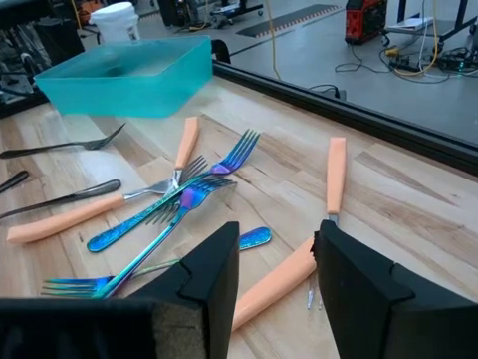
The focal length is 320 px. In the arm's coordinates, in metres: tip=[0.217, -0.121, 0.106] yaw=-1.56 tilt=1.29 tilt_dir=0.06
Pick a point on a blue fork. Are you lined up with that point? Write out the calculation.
Blue fork: at (223, 169)
Going straight down, the gripper lands: below the picture
Error right in the picture ~ -0.054 m
Error up in the picture ~ 0.212 m
Picture right, in the arm's axes = (cos(yaw), sin(yaw)) = (cos(-1.56), sin(-1.56)) = (0.011, -1.000)
Picture up, in the arm's axes = (-sin(yaw), cos(yaw)) = (1.000, 0.011)
Move = error right * picture right + error up * picture up = -0.054 * (0.011, -1.000) + 0.212 * (1.000, 0.011) = (0.211, 0.056) m
New position = tip + move = (0.217, -0.121) + (0.211, 0.056) = (0.428, -0.065) m
Length of the move = sqrt(0.211**2 + 0.056**2) = 0.218 m
Lined up (within 0.02 m)? 0.218 >= 0.02, so no
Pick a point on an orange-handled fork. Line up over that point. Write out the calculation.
Orange-handled fork: at (24, 233)
Going straight down, the gripper lands: below the picture
Error right in the picture ~ -0.240 m
Error up in the picture ~ 0.135 m
Picture right, in the arm's axes = (cos(yaw), sin(yaw)) = (cos(-1.56), sin(-1.56)) = (0.011, -1.000)
Picture up, in the arm's axes = (-sin(yaw), cos(yaw)) = (1.000, 0.011)
Move = error right * picture right + error up * picture up = -0.240 * (0.011, -1.000) + 0.135 * (1.000, 0.011) = (0.132, 0.241) m
New position = tip + move = (0.217, -0.121) + (0.132, 0.241) = (0.349, 0.120) m
Length of the move = sqrt(0.132**2 + 0.241**2) = 0.275 m
Lined up before moving (within 0.02 m)? 0.275 >= 0.02, so no
